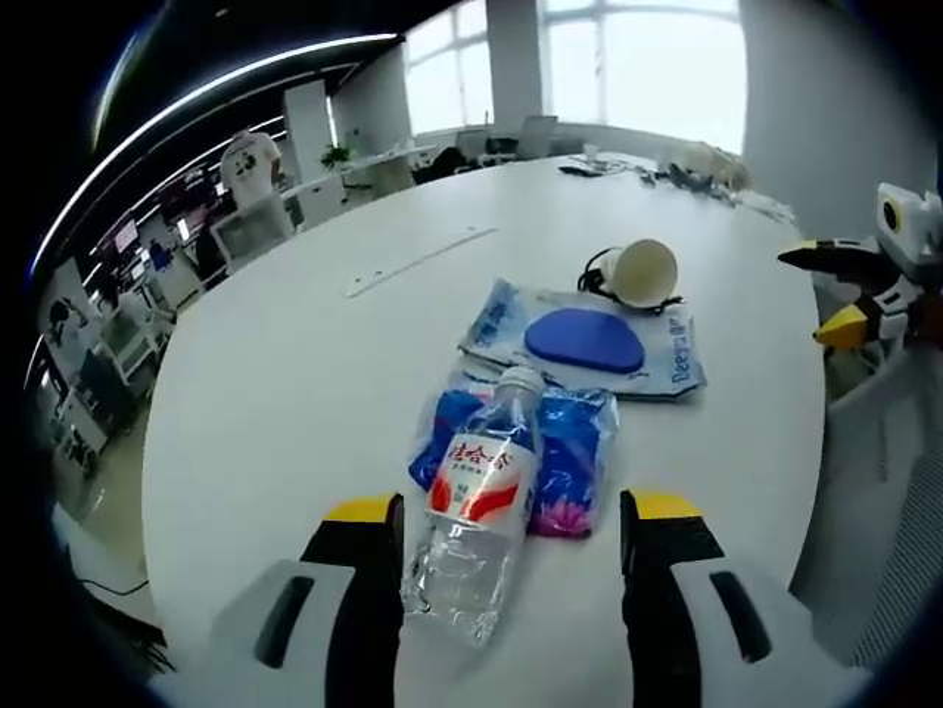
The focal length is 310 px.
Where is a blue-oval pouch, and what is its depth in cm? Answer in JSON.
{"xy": [590, 342], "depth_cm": 27.6}
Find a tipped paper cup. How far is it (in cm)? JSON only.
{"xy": [643, 272], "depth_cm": 27.9}
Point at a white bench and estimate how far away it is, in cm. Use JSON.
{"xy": [280, 398], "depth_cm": 27.1}
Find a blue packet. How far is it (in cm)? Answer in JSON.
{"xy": [568, 465], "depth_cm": 18.7}
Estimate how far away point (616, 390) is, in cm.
23.8
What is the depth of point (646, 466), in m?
0.198
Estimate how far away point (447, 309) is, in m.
0.356
